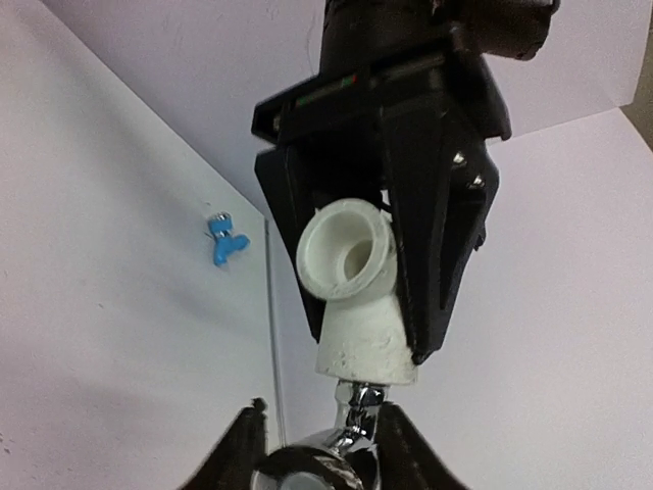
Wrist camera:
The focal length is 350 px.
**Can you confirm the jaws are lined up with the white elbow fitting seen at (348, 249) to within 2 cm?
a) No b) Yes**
a)

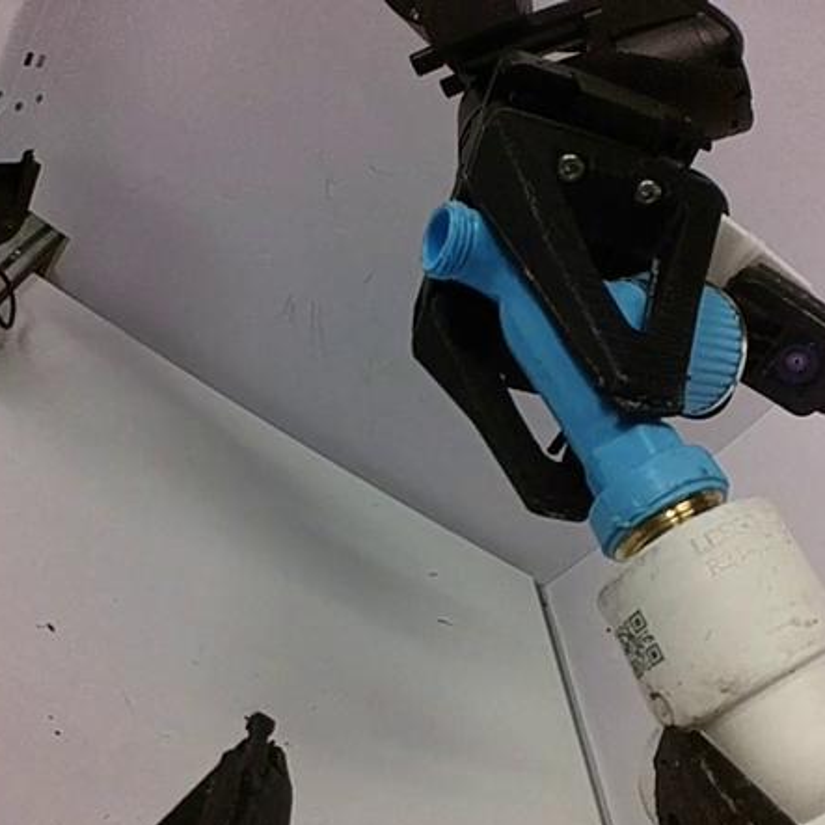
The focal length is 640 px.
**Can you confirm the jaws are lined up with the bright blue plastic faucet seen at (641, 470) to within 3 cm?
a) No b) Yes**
a)

